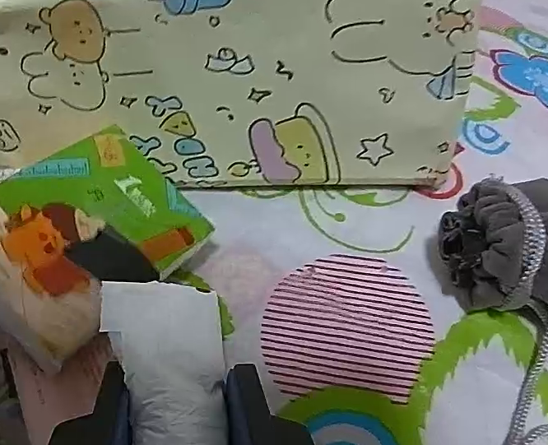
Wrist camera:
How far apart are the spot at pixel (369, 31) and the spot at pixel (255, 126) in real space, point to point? 53 millimetres
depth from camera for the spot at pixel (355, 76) 165 millimetres
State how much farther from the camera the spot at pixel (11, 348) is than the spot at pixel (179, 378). 31 millimetres
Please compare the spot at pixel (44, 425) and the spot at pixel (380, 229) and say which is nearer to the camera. The spot at pixel (44, 425)
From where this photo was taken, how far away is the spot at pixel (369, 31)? 153 millimetres
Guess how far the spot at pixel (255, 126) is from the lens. 179 millimetres
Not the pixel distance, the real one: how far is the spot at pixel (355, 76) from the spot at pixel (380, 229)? 61 millimetres
